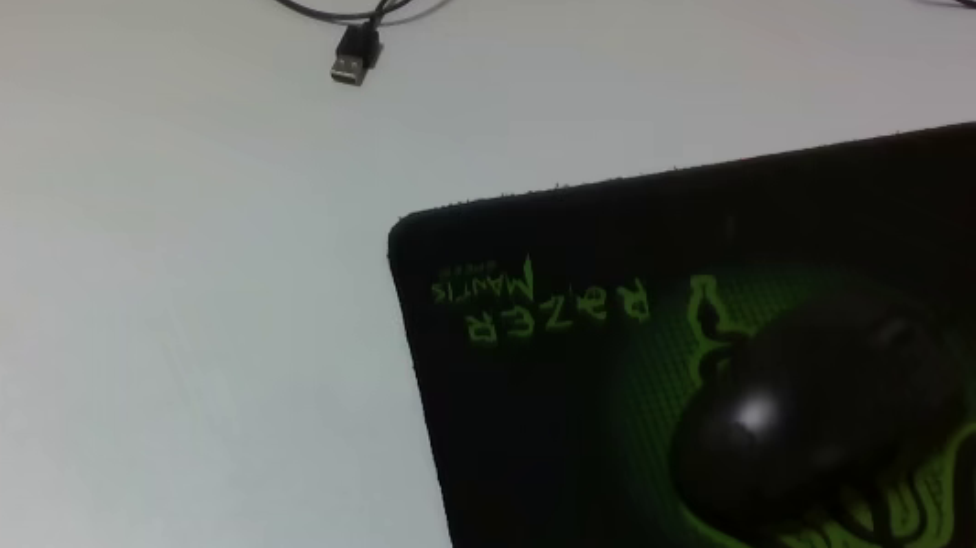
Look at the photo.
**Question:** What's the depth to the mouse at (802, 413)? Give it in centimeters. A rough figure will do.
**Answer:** 36

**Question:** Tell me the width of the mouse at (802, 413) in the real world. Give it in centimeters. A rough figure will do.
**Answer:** 6

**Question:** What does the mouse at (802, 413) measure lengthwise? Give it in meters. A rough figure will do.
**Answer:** 0.11

